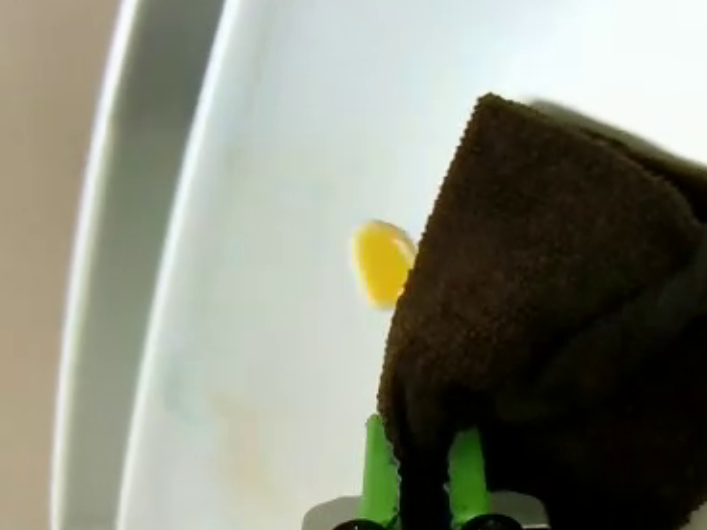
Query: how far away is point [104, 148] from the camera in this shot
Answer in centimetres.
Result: 19.5 cm
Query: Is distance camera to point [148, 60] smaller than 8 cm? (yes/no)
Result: No
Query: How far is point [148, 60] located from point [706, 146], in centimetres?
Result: 14.7 cm
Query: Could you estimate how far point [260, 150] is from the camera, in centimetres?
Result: 19.4 cm
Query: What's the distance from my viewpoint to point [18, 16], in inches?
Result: 10.2 in
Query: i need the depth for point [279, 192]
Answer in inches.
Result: 7.6 in
